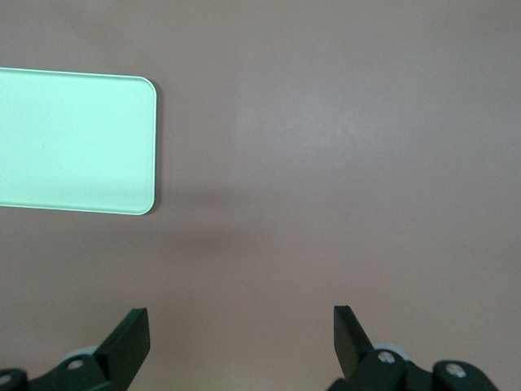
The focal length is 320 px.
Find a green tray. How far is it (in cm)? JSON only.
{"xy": [78, 130], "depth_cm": 61.0}
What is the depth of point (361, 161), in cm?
61.2
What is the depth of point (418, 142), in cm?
60.4
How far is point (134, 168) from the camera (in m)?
0.619
